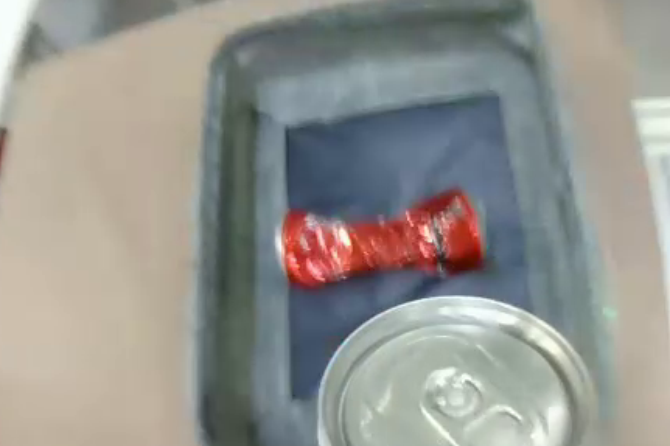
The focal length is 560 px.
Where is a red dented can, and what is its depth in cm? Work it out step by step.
Location: (381, 244)
Opposite edges: (281, 252), (481, 227)
Apparent size = √((481 − 281)² + (252 − 227)²) = 202 px
Physical size ≈ 12.2 cm
Depth = focal length × physical size ÷ apparent size = 560 × 12.2 ÷ 202 = 33.8 cm
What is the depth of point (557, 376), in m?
0.11
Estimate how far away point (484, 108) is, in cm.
37.9
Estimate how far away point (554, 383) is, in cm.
10.5
